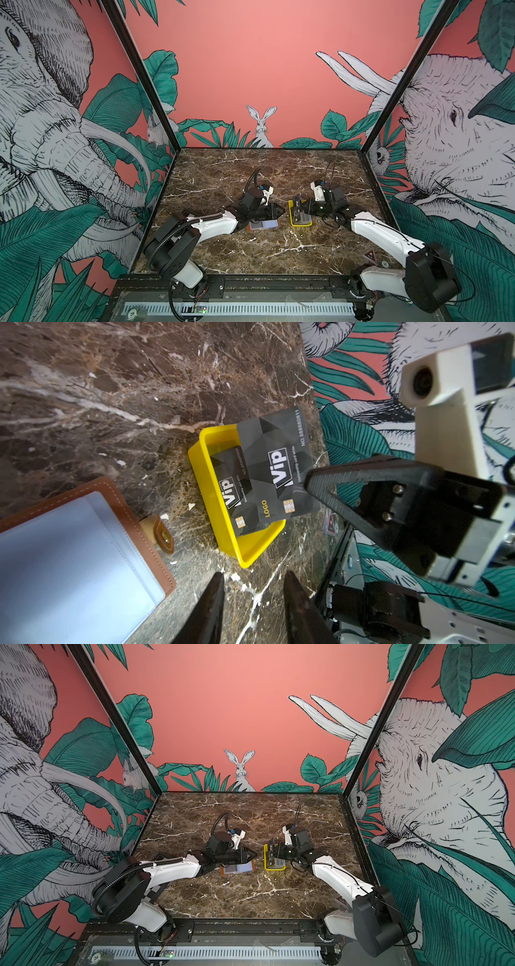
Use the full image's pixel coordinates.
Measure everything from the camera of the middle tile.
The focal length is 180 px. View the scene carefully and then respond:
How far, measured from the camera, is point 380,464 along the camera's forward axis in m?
0.136

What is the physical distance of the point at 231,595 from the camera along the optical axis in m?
0.208

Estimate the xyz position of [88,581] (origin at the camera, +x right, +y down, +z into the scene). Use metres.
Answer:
(-0.105, 0.063, 0.116)

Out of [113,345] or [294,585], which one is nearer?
[294,585]

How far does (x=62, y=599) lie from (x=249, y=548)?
0.141 metres

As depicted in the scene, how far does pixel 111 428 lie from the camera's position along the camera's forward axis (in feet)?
0.471

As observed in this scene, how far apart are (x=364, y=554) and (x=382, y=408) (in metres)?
0.460

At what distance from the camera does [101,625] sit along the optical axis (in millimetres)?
118

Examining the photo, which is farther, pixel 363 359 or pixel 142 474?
pixel 363 359

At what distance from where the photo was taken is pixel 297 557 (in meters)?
0.332

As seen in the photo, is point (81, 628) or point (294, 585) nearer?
point (294, 585)

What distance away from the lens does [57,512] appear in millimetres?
110

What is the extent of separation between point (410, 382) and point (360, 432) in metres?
0.459

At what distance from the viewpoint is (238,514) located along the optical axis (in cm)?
19.8

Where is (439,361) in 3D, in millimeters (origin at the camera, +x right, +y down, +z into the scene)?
(125, -72, 120)

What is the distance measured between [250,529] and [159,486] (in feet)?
0.333

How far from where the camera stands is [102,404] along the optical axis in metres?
0.142

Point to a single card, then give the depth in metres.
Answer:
(279, 461), 0.151 metres
